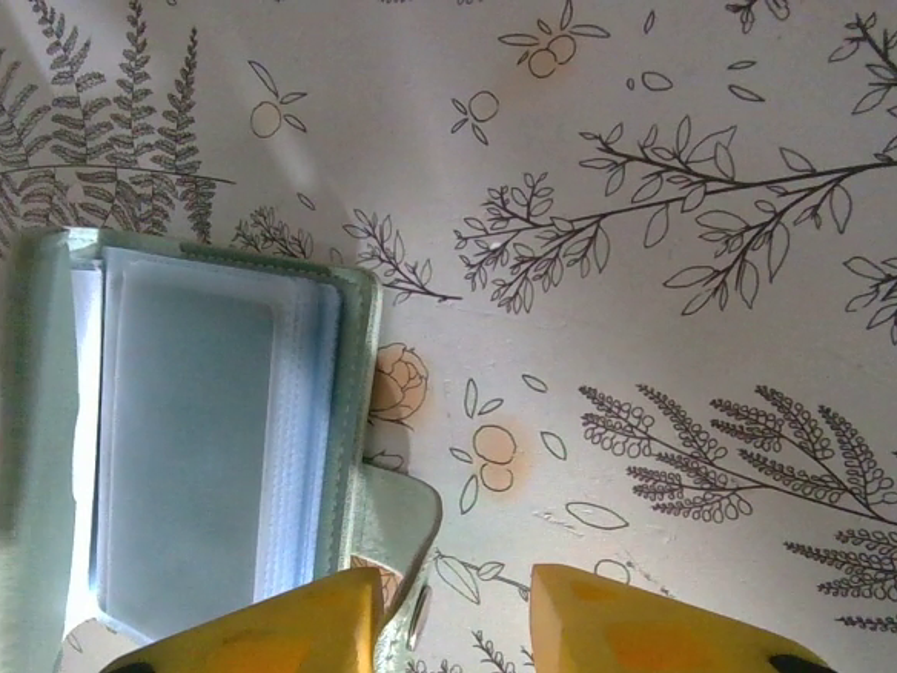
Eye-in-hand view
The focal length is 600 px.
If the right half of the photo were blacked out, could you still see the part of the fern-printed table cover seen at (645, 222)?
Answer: no
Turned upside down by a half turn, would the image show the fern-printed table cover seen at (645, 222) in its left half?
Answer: yes
